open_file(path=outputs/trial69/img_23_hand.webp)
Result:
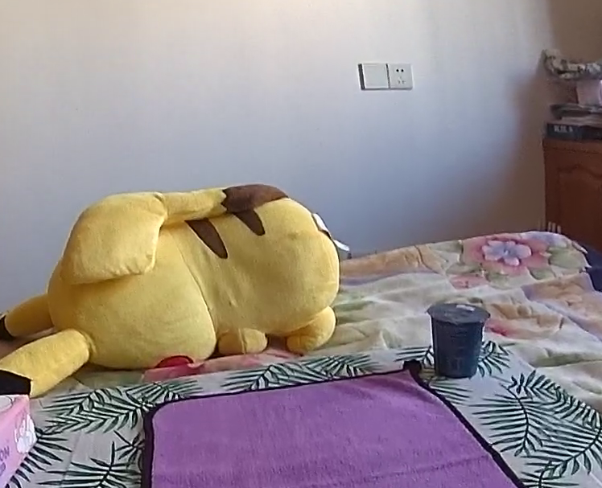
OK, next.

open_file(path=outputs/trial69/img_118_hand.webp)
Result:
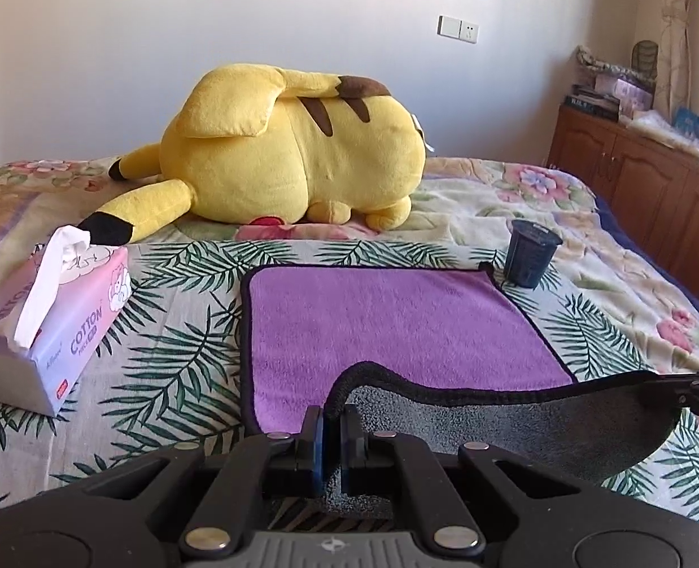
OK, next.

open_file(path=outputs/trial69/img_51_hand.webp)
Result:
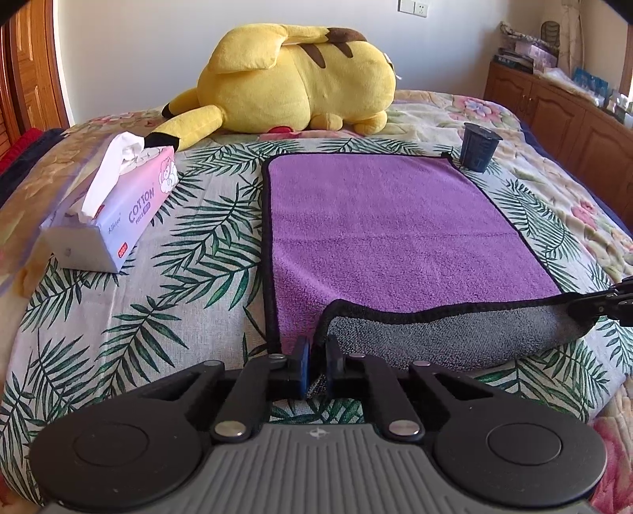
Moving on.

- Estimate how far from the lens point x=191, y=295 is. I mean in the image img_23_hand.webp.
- 743 mm
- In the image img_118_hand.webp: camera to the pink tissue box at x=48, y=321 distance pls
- 229 mm
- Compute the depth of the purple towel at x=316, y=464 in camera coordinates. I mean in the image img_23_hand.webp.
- 456 mm
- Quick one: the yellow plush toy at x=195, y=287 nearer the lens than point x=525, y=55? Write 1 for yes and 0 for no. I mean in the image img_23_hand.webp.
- 1
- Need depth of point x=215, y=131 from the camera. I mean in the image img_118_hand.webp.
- 473 mm
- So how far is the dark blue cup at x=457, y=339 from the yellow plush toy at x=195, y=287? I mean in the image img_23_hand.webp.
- 331 mm
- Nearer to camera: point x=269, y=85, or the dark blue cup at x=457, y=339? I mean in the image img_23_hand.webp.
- The dark blue cup at x=457, y=339
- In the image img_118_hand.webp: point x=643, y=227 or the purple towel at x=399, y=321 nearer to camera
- The purple towel at x=399, y=321
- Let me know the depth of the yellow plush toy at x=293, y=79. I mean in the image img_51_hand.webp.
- 441 mm
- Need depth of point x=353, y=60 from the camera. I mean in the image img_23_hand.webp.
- 1821 mm
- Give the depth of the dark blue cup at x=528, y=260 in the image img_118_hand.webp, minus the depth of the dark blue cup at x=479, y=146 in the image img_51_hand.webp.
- 93 mm
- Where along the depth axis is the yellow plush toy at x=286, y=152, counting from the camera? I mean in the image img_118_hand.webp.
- 542 mm
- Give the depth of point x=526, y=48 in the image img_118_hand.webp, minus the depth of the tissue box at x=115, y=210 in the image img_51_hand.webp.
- 1292 mm
